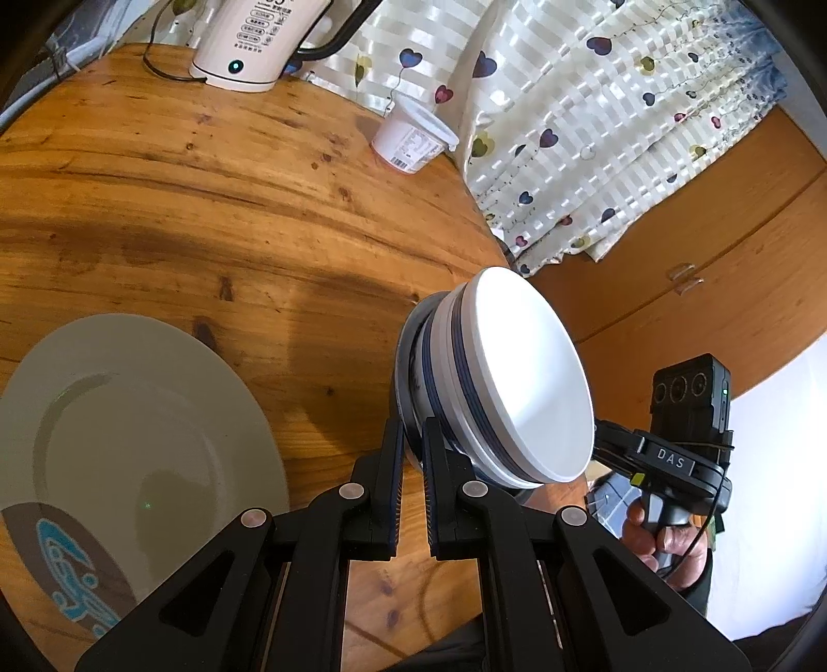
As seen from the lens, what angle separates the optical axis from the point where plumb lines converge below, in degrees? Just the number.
51
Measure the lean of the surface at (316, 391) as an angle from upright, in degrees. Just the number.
90
